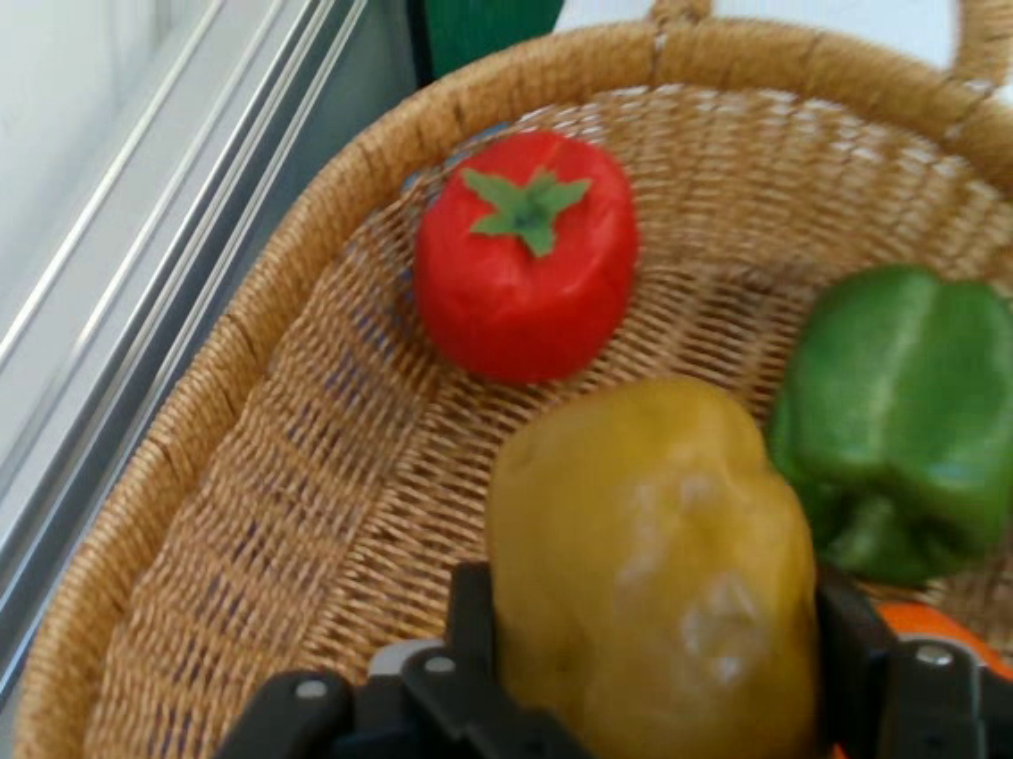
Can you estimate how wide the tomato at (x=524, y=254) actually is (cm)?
7 centimetres
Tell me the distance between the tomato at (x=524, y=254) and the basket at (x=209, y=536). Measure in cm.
12 centimetres
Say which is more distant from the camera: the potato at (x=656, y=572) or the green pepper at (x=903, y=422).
The green pepper
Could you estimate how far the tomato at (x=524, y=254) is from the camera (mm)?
316 millimetres
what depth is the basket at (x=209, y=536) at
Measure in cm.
32 centimetres
